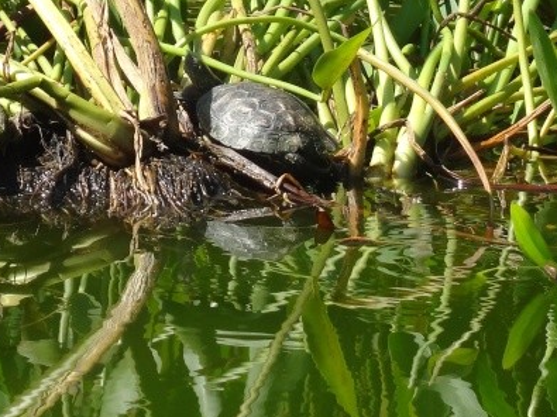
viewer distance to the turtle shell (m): 2.62
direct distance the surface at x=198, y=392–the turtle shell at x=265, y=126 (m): 0.70
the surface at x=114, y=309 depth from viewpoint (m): 2.18
